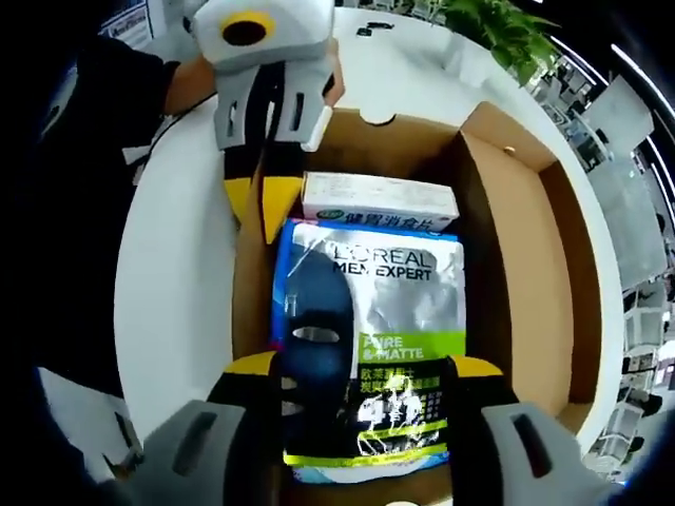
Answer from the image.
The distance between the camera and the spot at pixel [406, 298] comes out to 13.8 cm.
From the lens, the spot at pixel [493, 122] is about 14.9 cm away.
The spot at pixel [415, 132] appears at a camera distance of 16.5 cm.
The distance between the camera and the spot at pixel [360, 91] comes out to 29.7 cm.
